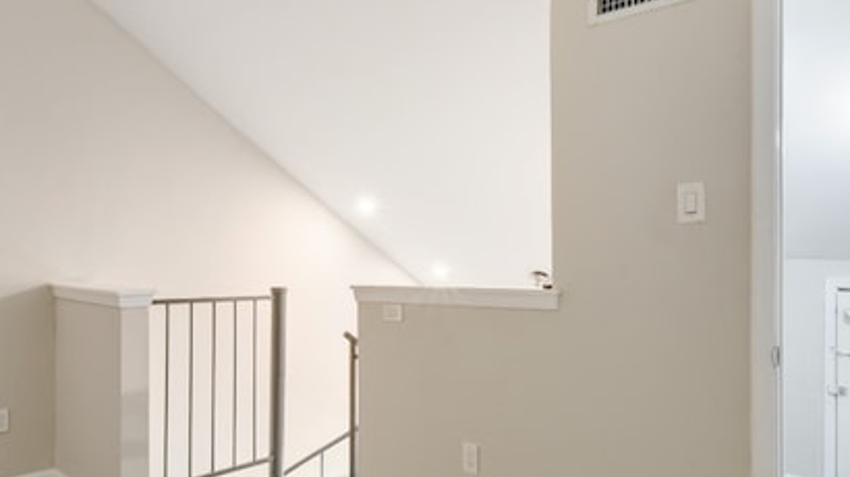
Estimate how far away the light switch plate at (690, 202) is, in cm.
188.2
